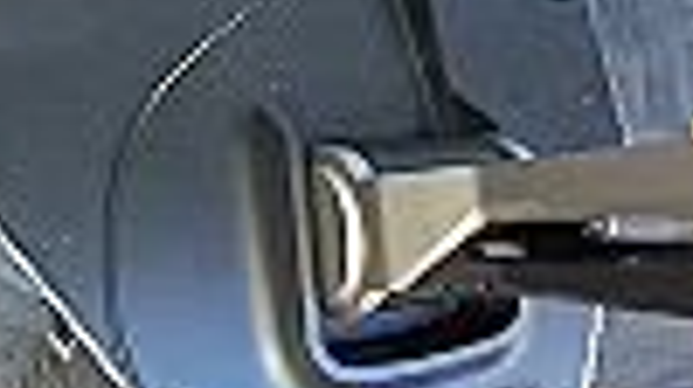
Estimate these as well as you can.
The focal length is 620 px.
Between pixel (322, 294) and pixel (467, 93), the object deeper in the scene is pixel (467, 93).
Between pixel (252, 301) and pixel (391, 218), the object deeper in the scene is pixel (252, 301).
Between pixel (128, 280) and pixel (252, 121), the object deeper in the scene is pixel (252, 121).
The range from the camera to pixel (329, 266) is 449 millimeters.
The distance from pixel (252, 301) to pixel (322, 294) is 52 millimeters.
